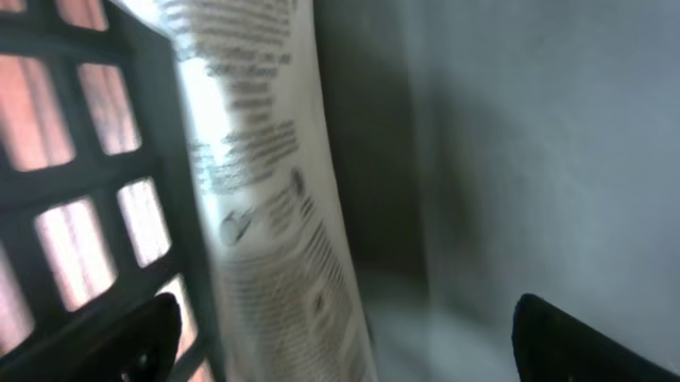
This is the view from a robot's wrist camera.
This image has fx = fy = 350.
<question>Find the distance between the spot at pixel (357,172) and the spot at pixel (397,245). Give it in meters.</question>
<answer>0.032 m or so.</answer>
<question>Please report the distance between the lens and the spot at pixel (631,292). Give it in meters.</question>
<answer>Estimated at 0.122 m.</answer>
<question>Taking depth into account, what's the distance between the spot at pixel (411,120) and the spot at pixel (332,35) (meters)?</question>
<answer>Around 0.039 m, point to point.</answer>
<question>What's the range from the camera to the spot at pixel (658,75) (meters)?</question>
<answer>The depth is 0.104 m.</answer>
<question>Kindly provide the distance between the spot at pixel (631,292) and the spot at pixel (436,42). Give it in meters.</question>
<answer>I'd say 0.112 m.</answer>
<question>Between the spot at pixel (436,42) and the spot at pixel (397,245), which is nearer the lens?</question>
<answer>The closer one is the spot at pixel (436,42).</answer>
<question>How far does the camera sit from the spot at pixel (332,35) (meters)?</question>
<answer>0.116 m, roughly.</answer>
